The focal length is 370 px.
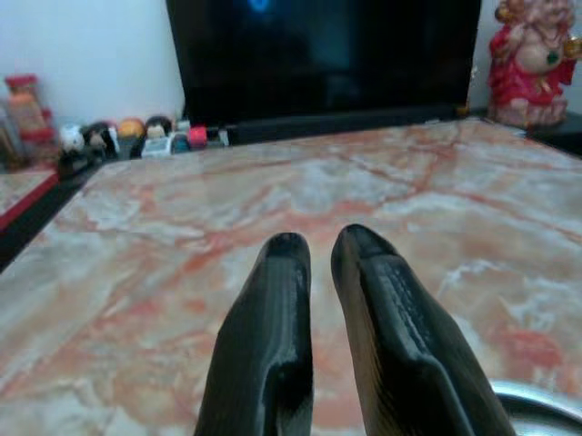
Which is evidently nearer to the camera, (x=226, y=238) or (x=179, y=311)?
(x=179, y=311)

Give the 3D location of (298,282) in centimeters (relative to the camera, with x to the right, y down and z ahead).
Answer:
(0.1, 1.3, 7.2)

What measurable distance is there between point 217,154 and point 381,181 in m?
0.385

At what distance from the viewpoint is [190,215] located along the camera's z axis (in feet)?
1.813

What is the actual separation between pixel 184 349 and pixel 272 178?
38.5 centimetres

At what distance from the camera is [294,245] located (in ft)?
0.287

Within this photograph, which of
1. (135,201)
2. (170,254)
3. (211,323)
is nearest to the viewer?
(211,323)

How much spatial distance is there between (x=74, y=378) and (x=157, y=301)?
99 millimetres

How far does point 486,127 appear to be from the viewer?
827 mm

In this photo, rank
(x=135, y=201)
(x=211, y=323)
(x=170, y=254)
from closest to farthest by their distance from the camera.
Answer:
(x=211, y=323), (x=170, y=254), (x=135, y=201)

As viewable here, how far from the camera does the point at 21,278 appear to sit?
1.459 ft

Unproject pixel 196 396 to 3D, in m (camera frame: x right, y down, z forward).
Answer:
(-0.073, 0.134, 0.279)

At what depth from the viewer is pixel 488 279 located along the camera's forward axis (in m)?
0.367

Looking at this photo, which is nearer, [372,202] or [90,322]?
[90,322]

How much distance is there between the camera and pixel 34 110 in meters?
1.275

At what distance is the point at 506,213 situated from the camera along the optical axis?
0.478 m

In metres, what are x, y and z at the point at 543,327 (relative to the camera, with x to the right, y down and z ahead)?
(0.208, 0.090, 0.307)

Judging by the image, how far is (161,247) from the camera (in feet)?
1.563

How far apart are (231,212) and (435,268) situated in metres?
0.296

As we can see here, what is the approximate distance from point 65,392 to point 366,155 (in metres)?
0.595

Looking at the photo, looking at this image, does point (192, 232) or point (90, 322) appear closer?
point (90, 322)

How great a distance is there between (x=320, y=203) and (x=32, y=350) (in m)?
0.377

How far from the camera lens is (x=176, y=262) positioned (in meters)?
0.445
